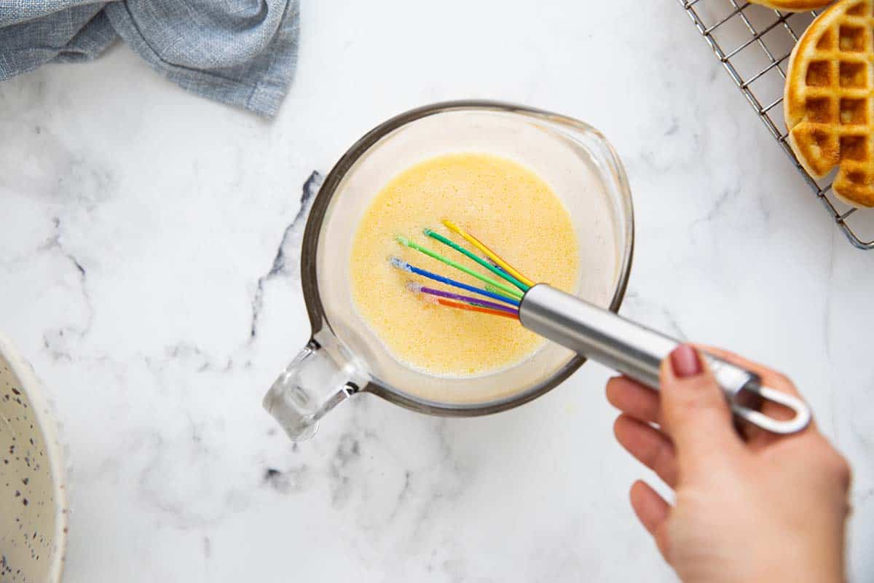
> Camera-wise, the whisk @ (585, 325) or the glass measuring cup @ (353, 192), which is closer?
the whisk
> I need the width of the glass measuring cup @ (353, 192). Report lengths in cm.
12.5 cm
